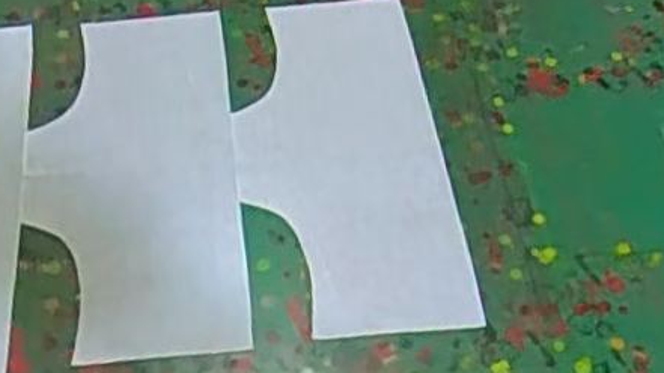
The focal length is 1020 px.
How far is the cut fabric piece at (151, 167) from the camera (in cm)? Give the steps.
Opposite edges: (111, 21), (147, 358)
Physical size ~ 24.7 cm
Size in pixels = sqrt((147 - 111)**2 + (358 - 21)**2) = 339 px
Depth = focal length * physical size / size in pixels = 1020 * 24.7 / 339 = 74.3 cm
